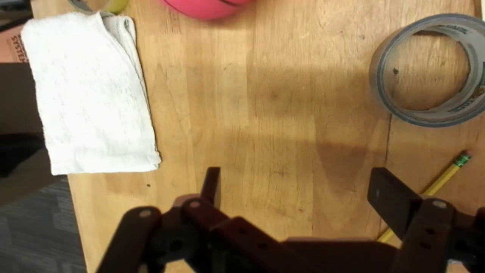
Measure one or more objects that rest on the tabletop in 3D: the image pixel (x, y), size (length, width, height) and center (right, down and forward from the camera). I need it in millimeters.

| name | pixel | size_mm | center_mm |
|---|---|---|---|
| white cloth | [92, 102] | [207, 171, 27] | [-207, -51, 372] |

